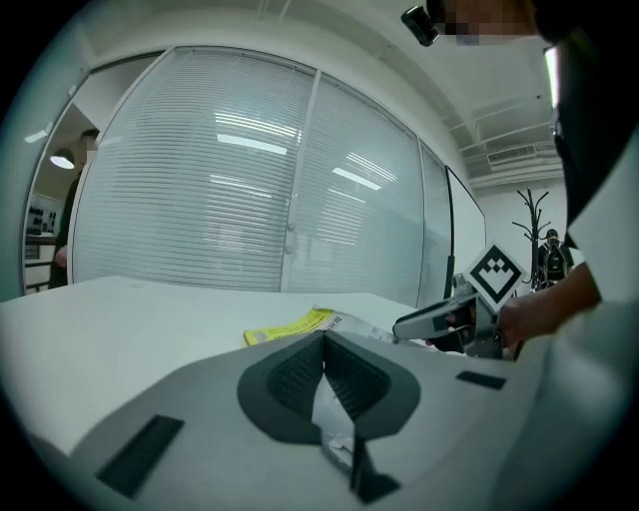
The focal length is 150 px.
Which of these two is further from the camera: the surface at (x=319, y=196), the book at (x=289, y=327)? surface at (x=319, y=196)
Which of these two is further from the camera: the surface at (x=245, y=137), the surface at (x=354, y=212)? surface at (x=354, y=212)
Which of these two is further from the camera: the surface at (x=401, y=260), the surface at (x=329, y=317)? surface at (x=401, y=260)
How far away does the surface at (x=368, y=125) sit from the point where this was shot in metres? 0.815
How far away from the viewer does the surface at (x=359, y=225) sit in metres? 0.786
